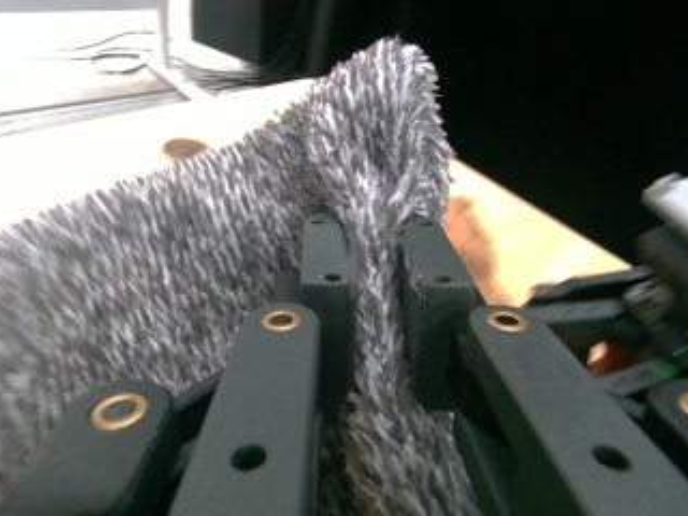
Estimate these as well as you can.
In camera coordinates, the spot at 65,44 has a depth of 1865 mm.
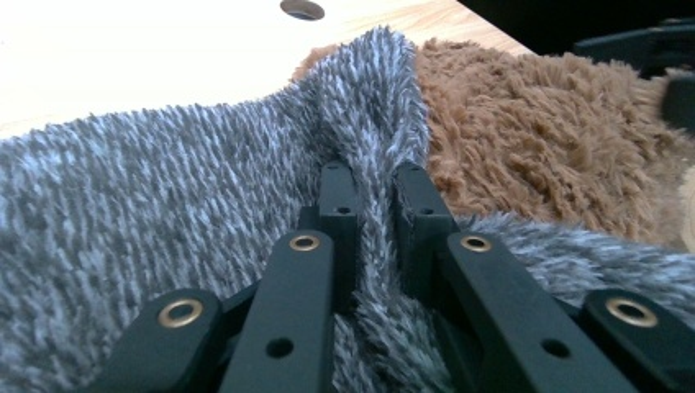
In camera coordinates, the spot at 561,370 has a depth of 47 mm.
